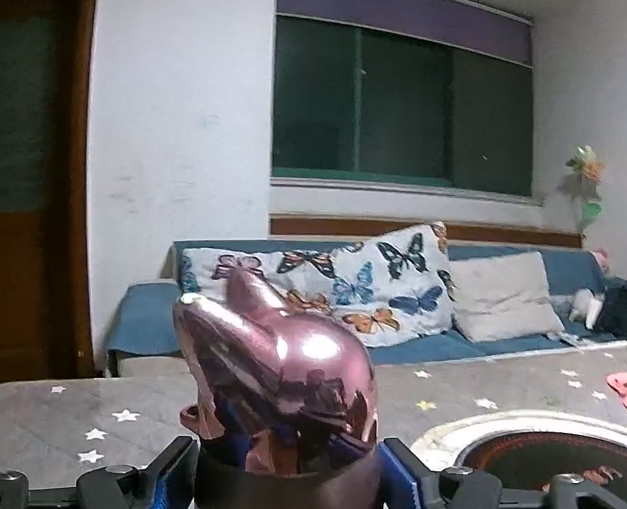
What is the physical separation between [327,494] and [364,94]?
3090 millimetres

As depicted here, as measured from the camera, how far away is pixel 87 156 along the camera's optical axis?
1981 millimetres

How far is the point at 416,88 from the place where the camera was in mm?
3101

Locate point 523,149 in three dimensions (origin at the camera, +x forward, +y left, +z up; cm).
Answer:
(337.1, -149.0, 78.5)

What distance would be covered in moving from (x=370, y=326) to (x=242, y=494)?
189.1 centimetres

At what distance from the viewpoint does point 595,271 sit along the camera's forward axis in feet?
8.823

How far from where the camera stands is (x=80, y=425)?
17.98 inches

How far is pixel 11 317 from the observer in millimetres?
2147

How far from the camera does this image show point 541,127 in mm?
3305

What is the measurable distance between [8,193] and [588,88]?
11.186ft

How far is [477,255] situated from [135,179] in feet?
5.371

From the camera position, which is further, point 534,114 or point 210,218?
point 534,114

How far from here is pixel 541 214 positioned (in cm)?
330.7

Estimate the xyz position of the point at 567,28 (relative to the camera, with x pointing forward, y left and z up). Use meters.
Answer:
(2.979, -1.756, 1.625)

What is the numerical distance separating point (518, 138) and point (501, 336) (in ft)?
5.983

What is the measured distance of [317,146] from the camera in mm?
2940

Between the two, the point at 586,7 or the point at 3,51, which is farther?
the point at 586,7

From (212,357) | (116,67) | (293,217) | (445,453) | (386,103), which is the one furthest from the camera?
(386,103)

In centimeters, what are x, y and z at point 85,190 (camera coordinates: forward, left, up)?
(197.7, 94.5, 28.9)

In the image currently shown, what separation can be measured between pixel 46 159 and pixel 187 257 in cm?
92.4

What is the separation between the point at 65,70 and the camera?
2.121 m

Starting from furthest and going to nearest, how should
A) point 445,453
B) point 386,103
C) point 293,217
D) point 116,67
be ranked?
point 386,103
point 293,217
point 116,67
point 445,453

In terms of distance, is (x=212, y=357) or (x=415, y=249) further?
(x=415, y=249)
